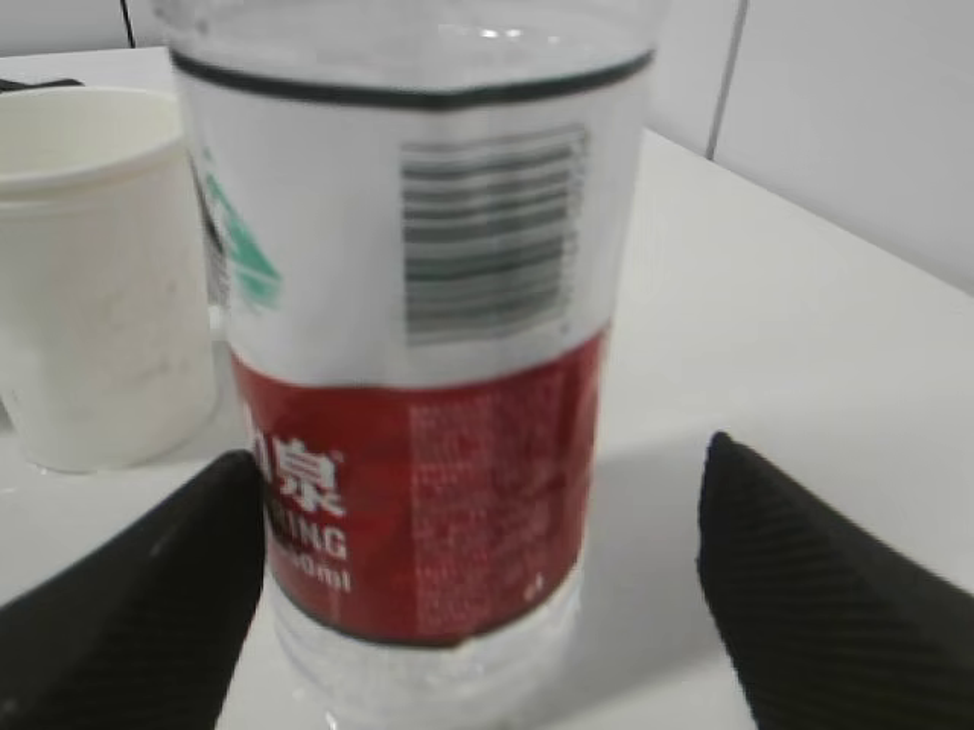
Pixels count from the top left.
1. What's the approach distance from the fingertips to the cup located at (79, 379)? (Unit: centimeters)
8.1 cm
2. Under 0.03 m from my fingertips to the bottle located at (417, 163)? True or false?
false
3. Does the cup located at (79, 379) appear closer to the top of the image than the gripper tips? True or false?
true
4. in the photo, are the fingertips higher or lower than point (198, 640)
higher
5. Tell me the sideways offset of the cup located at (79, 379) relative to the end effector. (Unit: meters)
0.106 m to the left
